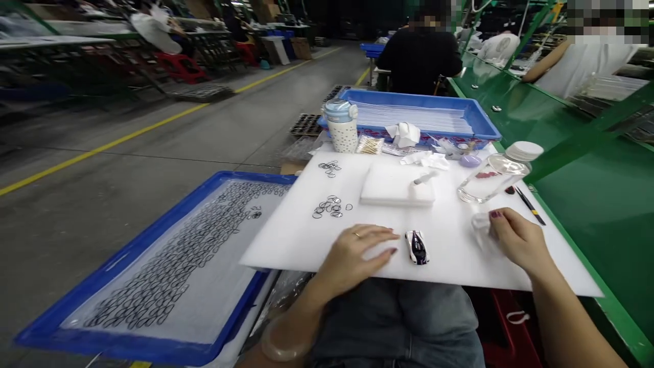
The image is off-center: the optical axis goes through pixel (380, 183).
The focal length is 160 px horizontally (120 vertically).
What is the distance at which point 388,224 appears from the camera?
317mm

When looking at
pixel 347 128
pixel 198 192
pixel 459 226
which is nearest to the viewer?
pixel 459 226

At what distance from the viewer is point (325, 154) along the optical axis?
0.47 m

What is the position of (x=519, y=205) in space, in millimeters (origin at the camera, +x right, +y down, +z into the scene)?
(320, 66, 374)

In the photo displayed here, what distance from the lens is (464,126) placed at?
0.65 metres

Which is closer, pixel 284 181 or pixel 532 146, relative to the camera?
pixel 532 146

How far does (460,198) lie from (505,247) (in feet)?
0.52

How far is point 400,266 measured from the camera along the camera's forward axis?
26.4 cm

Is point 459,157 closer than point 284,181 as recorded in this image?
Yes

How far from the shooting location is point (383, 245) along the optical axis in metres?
0.23

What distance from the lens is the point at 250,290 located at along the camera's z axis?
1.180 ft

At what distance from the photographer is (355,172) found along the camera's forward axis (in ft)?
1.39

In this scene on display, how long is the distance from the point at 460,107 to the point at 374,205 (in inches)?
27.56

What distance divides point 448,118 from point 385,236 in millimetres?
689

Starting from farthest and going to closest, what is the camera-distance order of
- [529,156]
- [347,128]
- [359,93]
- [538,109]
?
[538,109], [359,93], [347,128], [529,156]

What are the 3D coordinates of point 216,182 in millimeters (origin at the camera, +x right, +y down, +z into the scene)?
(-608, -8, 603)

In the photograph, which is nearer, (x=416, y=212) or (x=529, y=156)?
(x=529, y=156)

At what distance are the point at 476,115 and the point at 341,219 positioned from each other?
0.68 metres

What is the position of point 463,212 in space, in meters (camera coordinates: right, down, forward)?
(0.180, 0.082, 0.351)

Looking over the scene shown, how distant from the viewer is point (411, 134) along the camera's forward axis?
1.504 feet

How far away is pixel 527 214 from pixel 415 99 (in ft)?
2.22

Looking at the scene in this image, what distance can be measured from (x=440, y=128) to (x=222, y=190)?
0.90 metres

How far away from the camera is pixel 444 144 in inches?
18.75
